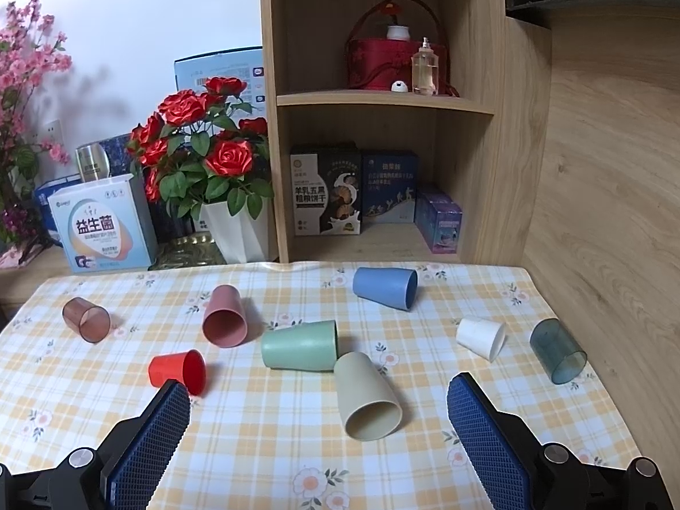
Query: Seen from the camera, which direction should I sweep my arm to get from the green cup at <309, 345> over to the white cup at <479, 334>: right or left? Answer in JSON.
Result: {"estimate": "right"}
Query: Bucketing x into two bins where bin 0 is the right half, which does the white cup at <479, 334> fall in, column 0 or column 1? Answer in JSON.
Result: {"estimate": "column 0"}
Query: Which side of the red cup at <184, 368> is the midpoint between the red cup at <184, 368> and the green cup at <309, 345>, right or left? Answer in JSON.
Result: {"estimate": "right"}
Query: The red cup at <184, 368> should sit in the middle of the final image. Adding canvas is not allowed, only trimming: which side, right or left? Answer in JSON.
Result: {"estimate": "right"}
